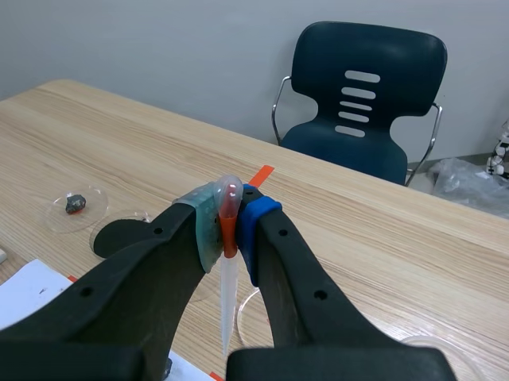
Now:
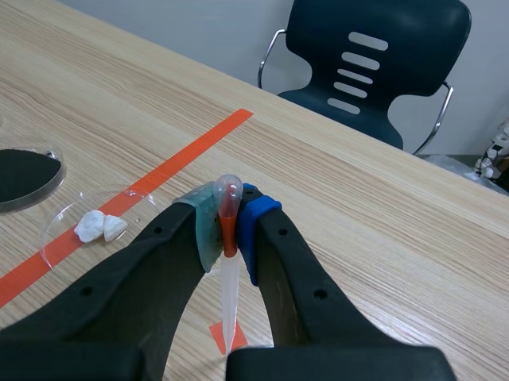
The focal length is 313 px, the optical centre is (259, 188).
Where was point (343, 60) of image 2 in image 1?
[343, 94]
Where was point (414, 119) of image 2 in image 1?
[419, 130]
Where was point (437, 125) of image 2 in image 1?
[433, 140]
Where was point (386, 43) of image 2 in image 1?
[378, 76]
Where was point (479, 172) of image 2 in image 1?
[491, 170]
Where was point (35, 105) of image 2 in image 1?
[124, 184]
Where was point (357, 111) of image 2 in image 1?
[362, 134]
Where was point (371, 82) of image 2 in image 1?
[371, 108]
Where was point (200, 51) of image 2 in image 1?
[220, 101]
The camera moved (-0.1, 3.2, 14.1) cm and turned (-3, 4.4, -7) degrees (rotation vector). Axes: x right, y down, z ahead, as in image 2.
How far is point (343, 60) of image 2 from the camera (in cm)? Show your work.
Match in image 1: (343, 94)
Lens distortion: small
Without the rotation = (343, 94) rotated by (3, -4.4, 7) degrees = (331, 87)
Shift in y = 87 - 60 = 27 px
Pixels from centre = 87 - 188 = -101 px
Depth = (focal length * move down - pixels from centre * move ahead) / shift = (313 * 3.2 - (-101) * 14.1) / 27 = (1001.6 - (-1424.1)) / 27 = 2425.7 / 27 = 89.8 cm
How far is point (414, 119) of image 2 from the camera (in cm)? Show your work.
Match in image 1: (419, 130)
Lens distortion: small
Without the rotation = (419, 130) rotated by (3, -4.4, 7) degrees = (398, 133)
Shift in x = 398 - 414 = -16 px
Pixels from centre = 398 - 259 = 139 px
Depth = (focal length * move right - pixels from centre * move ahead) / shift = (313 * (-0.1) - 139 * 14.1) / (-16) = (-31.3 - 1959.9) / (-16) = -1991.2 / (-16) = 124.5 cm
